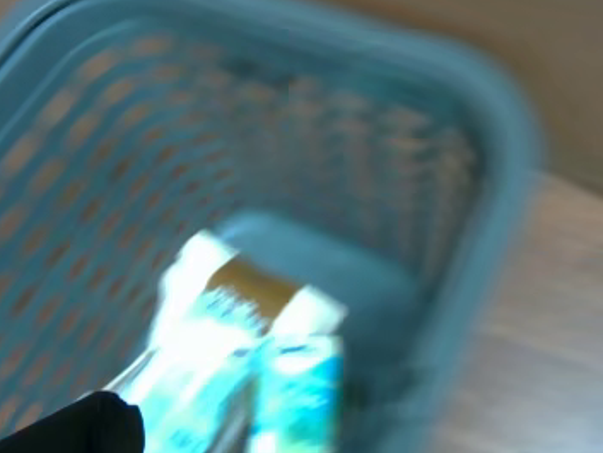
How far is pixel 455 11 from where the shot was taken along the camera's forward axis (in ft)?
1.430

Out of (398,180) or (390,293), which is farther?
(390,293)

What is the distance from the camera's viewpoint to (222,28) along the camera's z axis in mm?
329

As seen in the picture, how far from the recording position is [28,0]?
355 millimetres

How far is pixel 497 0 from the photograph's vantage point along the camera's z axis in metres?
0.401

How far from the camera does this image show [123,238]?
1.497 feet

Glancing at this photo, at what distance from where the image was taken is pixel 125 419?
0.104m

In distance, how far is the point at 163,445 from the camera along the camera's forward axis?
0.415 metres

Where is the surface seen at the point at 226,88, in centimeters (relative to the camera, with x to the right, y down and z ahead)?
(-4.8, -9.3, 38.6)

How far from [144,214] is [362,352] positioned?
21.0 cm

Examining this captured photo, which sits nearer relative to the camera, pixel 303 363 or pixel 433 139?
pixel 433 139

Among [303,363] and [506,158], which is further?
[303,363]

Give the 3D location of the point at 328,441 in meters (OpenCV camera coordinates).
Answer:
(0.018, 0.130, 0.337)

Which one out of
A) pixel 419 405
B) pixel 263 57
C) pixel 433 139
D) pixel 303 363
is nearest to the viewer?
pixel 419 405

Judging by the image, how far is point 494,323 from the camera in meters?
0.481

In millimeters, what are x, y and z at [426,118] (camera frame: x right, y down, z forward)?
(68, -59, 295)

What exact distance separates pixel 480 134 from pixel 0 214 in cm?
28.7

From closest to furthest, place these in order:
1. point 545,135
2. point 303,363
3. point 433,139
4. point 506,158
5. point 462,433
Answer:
point 506,158 < point 433,139 < point 303,363 < point 462,433 < point 545,135

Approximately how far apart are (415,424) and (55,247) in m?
0.291

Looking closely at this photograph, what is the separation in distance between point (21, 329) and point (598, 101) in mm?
459

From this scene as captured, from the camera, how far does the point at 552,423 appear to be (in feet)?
1.429

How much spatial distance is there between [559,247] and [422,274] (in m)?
0.152

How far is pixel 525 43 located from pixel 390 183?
16.9cm
